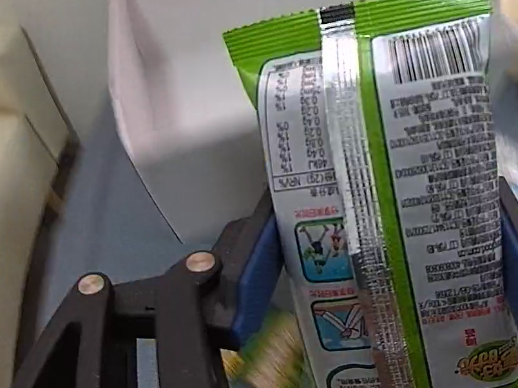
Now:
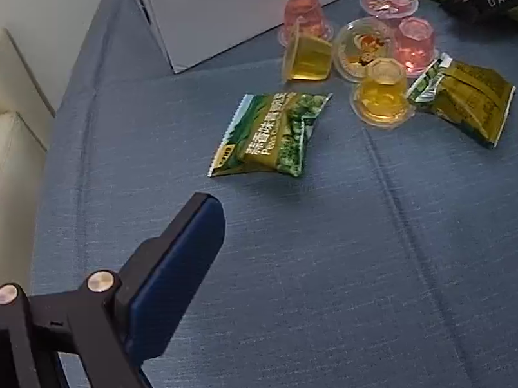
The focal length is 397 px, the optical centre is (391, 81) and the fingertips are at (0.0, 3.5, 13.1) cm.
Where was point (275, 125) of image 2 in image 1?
[281, 361]
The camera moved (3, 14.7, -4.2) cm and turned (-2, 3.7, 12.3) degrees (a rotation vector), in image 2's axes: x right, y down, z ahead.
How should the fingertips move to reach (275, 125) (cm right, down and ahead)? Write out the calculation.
Match in image 1: (281, 361)
Lens distortion: too large to triangulate
Depth ≈ 23.2 cm
Right of the camera ≈ -7.0 cm
Down from the camera ≈ 2.6 cm
Offset = (right, down, depth) − fingertips = (-7.0, 2.6, 23.2) − (0.0, 3.5, 13.1) = (-7.0, -0.9, 10.1) cm
Between the fingers? no
